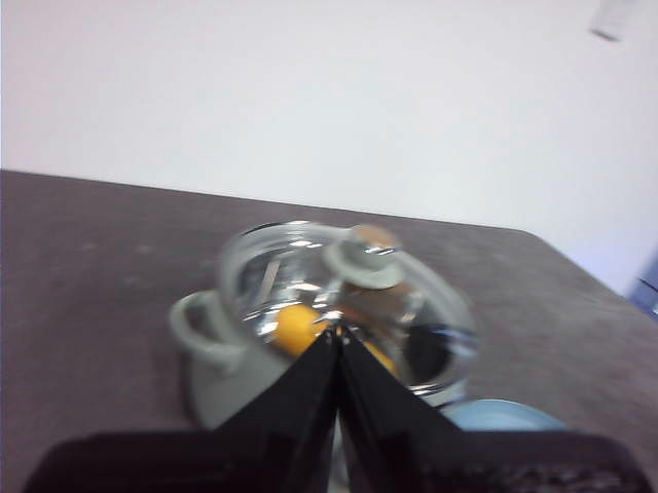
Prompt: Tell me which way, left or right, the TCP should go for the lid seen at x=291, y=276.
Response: Left

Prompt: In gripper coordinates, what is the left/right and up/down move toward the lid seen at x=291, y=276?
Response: Left: 4.5 centimetres, then down: 12.1 centimetres

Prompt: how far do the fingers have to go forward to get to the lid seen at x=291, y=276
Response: 31.4 centimetres

